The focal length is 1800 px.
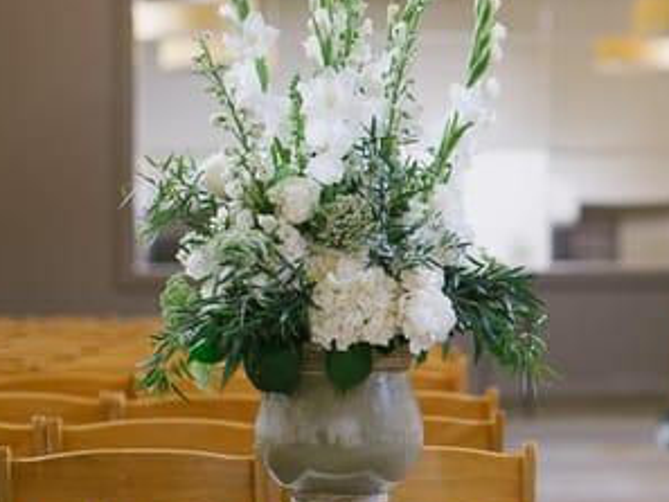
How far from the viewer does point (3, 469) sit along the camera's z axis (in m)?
3.17

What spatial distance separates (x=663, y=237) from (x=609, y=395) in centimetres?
134

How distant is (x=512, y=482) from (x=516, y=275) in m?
0.46

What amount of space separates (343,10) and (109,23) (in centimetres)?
1156

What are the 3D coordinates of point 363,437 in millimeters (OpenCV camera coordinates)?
(45, 288, 2784)

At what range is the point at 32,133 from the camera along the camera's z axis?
46.8 ft

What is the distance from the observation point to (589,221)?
1430 centimetres

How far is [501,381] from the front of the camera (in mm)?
14222

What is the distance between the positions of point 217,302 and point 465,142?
1.55ft

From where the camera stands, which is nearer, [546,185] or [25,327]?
[25,327]

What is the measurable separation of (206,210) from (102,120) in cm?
1148

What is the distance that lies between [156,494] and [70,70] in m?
11.3

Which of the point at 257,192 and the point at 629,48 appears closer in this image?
the point at 257,192

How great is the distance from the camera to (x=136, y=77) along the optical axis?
14.3 metres

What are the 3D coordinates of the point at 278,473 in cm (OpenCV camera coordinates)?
(-9, 35, 282)

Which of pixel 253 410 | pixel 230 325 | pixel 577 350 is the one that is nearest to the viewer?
pixel 230 325

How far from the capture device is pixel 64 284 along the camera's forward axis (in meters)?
14.2

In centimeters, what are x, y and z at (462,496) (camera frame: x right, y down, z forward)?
(23, 44, 326)

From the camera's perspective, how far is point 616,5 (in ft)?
47.1

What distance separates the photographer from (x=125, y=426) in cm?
373

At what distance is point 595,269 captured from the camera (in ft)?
46.6

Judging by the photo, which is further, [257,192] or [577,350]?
[577,350]

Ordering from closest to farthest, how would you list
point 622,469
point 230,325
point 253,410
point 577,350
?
point 230,325 → point 253,410 → point 622,469 → point 577,350
